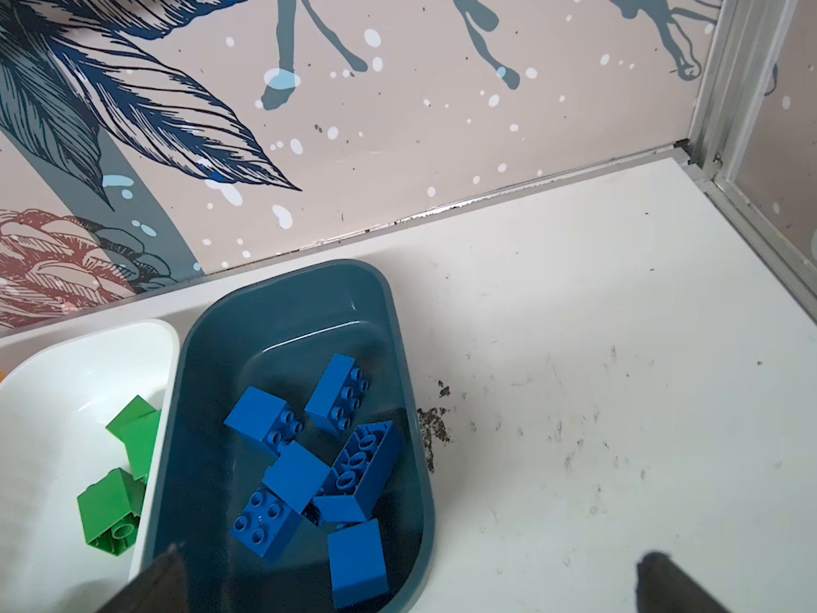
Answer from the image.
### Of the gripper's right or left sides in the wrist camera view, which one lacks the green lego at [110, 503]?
right

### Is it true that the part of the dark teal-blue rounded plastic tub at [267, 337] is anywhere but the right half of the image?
yes

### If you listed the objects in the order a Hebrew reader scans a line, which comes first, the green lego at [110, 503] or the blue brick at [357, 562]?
the blue brick

